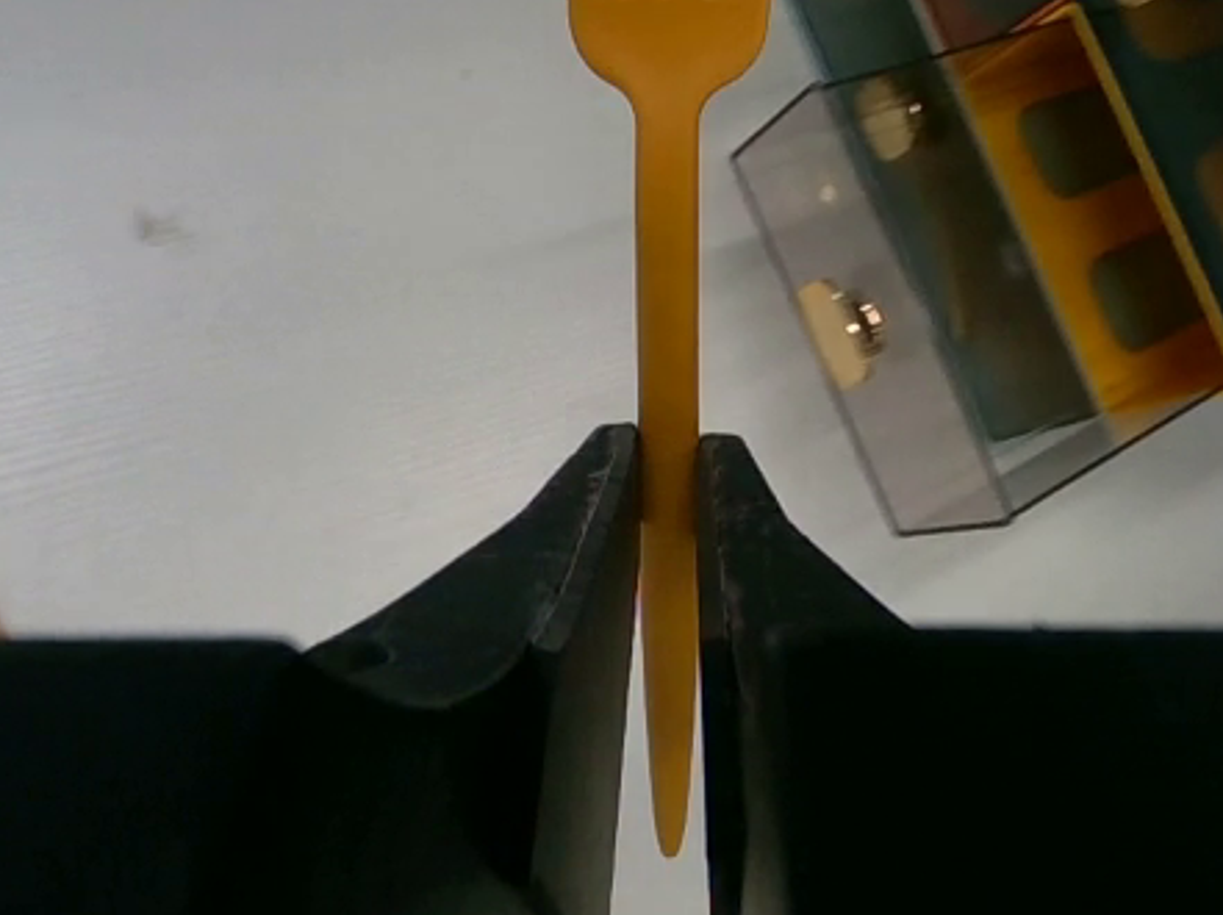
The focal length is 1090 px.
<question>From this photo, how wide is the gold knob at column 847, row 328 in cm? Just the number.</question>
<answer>2.7</answer>
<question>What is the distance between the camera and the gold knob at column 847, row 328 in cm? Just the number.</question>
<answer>36.7</answer>
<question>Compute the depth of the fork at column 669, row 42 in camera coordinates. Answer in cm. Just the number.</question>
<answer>12.5</answer>
